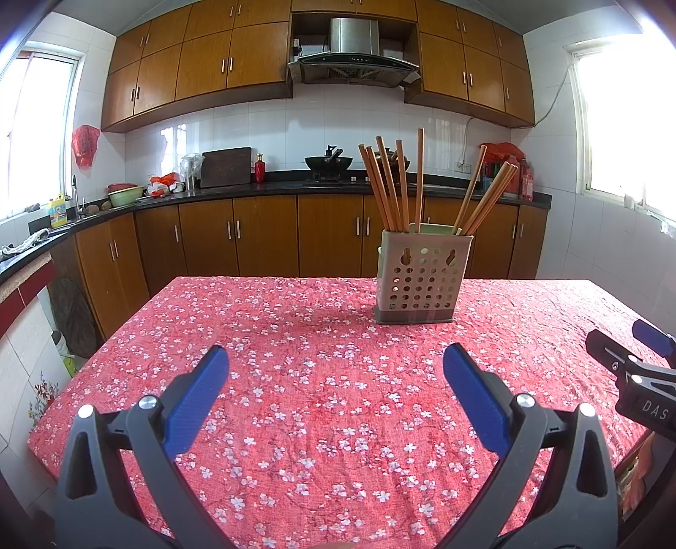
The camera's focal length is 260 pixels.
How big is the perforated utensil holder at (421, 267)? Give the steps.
Real size ≈ 15.5 cm
Edges: (419, 323), (427, 223)
Size in the image = √((427 − 419)² + (323 − 223)²) = 100 px
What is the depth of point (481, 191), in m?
1.894
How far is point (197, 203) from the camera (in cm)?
136.2
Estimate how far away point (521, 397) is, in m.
0.062
